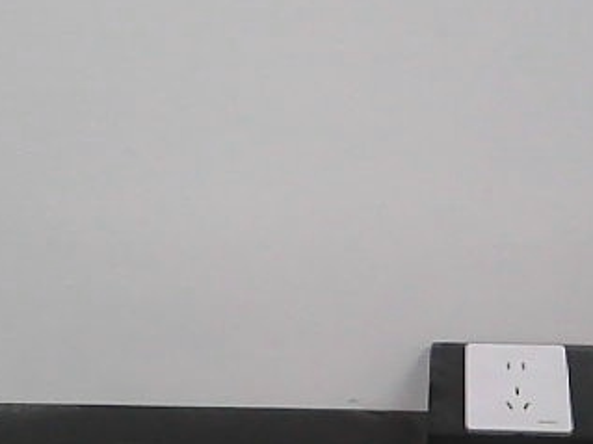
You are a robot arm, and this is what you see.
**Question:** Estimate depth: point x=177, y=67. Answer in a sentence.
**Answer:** The range from the camera to point x=177, y=67 is 0.797 metres.

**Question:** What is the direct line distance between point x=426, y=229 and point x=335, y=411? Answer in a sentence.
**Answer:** The Euclidean distance from point x=426, y=229 to point x=335, y=411 measures 0.195 metres.

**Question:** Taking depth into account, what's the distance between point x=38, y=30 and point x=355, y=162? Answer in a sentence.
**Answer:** Going straight from point x=38, y=30 to point x=355, y=162 covers 0.291 metres.

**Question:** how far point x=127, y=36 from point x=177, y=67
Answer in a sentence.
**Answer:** Point x=127, y=36 and point x=177, y=67 are 0.049 metres apart.

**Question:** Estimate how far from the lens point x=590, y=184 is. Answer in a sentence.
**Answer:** Relative to the camera, point x=590, y=184 sits at a depth of 0.757 metres.

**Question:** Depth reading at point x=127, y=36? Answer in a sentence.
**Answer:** Along the camera's viewing axis, point x=127, y=36 is 0.797 metres out.

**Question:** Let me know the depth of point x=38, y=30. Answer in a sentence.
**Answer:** The range from the camera to point x=38, y=30 is 0.810 metres.

